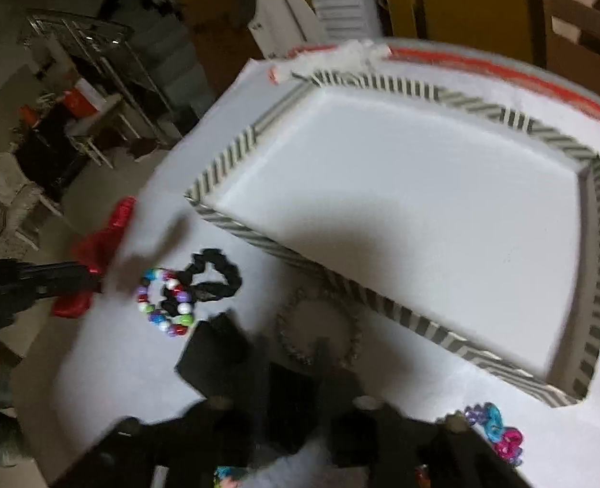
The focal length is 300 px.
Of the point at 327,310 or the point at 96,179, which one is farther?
the point at 96,179

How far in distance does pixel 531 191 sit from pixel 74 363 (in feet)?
1.566

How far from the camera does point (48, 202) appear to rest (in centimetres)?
204.9

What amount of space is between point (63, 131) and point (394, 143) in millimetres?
3453

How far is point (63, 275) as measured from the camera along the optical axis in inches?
5.82

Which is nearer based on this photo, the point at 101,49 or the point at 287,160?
the point at 287,160

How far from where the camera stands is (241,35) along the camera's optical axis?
32.28 inches

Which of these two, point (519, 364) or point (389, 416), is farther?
point (519, 364)

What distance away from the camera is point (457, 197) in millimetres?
211

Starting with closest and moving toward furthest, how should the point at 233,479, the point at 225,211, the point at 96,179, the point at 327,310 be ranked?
the point at 233,479, the point at 327,310, the point at 225,211, the point at 96,179

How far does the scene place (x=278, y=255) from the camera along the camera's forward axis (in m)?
0.211

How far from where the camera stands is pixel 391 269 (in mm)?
196

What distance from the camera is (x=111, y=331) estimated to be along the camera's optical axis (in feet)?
0.772

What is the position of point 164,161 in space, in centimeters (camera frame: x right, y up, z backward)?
(-18.9, 11.9, -37.3)

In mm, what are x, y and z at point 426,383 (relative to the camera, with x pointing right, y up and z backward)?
(77, -81, -150)

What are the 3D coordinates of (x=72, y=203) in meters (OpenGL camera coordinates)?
(-2.200, 0.453, -2.220)

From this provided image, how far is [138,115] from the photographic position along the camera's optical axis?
2.005m

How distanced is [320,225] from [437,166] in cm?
11.8

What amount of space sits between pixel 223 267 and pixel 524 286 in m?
0.229

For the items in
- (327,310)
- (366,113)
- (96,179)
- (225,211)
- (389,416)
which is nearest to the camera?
(389,416)

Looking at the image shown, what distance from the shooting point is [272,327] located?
197 millimetres

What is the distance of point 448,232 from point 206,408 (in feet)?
0.635

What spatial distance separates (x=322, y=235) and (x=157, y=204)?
8.29 inches
